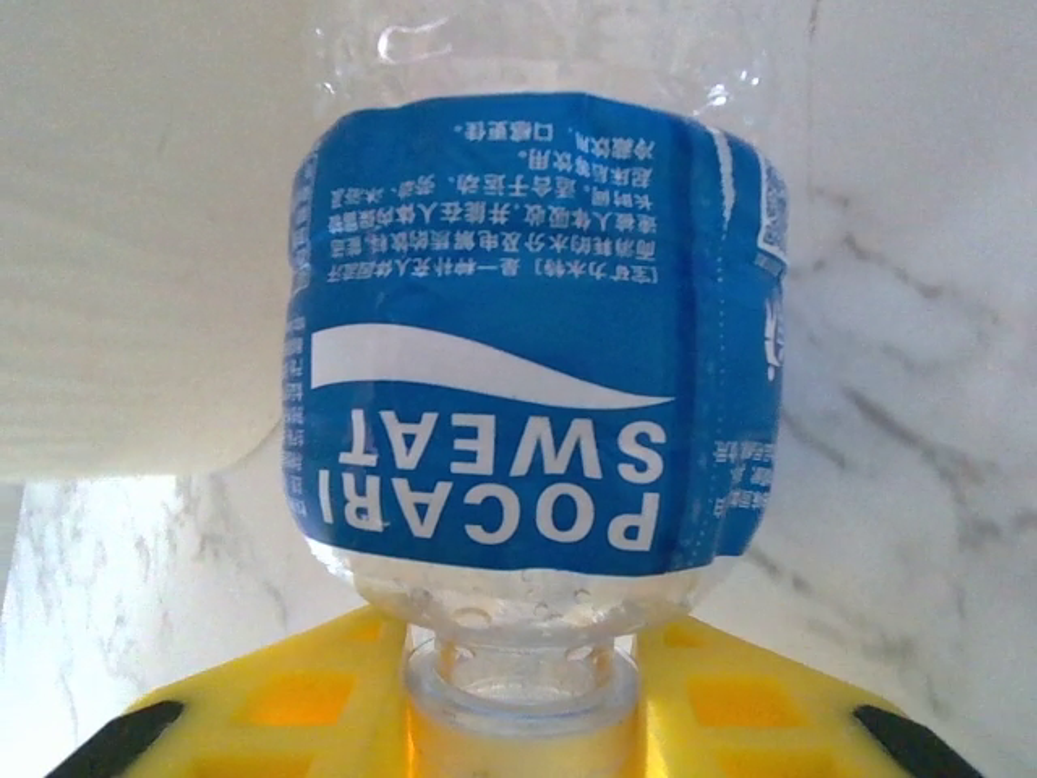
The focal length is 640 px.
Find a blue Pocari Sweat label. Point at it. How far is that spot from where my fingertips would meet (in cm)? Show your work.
Where the fingertips would meet: at (522, 640), depth ≈ 9.3 cm
Blue Pocari Sweat label: at (535, 341), depth ≈ 5.9 cm
Forward = object depth - fingertip depth = 5.9 - 9.3 = -3.4 cm
Right of the fingertips ≈ 0.1 cm
Down from the fingertips ≈ -4.1 cm
Straight-line distance = √(forward² + right² + down²) = √((-3.4)² + 0.1² + (-4.1)²) = 5.3 cm
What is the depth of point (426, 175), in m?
0.061
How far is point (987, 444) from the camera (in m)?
0.083
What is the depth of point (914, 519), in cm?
8.7
